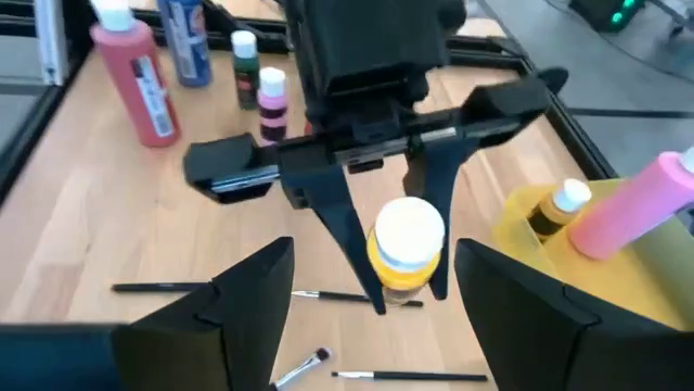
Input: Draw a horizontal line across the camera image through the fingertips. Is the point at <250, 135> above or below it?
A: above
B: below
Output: A: above
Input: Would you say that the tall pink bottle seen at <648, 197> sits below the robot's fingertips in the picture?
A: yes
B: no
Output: B: no
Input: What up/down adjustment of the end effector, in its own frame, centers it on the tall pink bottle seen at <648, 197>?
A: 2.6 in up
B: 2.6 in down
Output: B: 2.6 in down
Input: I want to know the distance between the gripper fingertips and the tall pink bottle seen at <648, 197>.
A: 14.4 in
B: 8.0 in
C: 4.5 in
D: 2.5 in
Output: A: 14.4 in
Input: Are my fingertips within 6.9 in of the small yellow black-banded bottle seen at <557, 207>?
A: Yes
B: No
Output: B: No
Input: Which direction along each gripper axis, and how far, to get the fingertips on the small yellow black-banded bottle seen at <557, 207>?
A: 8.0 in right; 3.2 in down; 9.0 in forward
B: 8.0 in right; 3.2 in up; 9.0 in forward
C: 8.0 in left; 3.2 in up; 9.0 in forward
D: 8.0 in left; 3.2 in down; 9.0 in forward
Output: A: 8.0 in right; 3.2 in down; 9.0 in forward
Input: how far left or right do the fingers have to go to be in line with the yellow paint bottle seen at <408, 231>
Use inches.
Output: 0.5 in right
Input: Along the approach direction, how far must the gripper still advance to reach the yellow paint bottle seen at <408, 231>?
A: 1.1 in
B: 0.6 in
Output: A: 1.1 in
